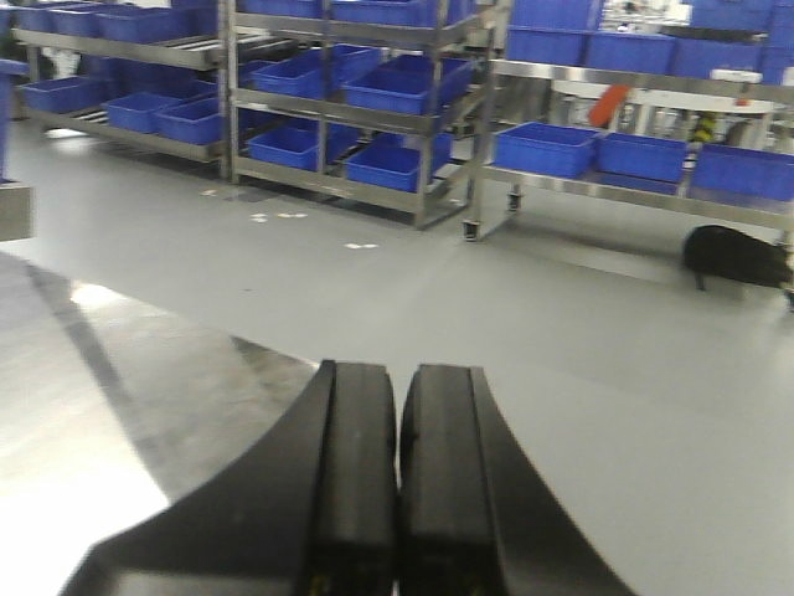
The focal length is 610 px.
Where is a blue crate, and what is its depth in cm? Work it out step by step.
Location: (539, 148)
Edge pixels: (497, 142), (594, 156)
Size in pixels = √((594 − 497)² + (156 − 142)²) = 98 px
True size ≈ 44.3 cm
Depth = focal length × true size ÷ size in pixels = 610 × 44.3 ÷ 98 = 275.7 cm
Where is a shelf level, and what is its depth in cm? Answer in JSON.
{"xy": [503, 67], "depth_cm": 258.7}
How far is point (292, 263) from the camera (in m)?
2.482
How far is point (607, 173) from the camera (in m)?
2.775
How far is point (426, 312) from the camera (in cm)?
216.8
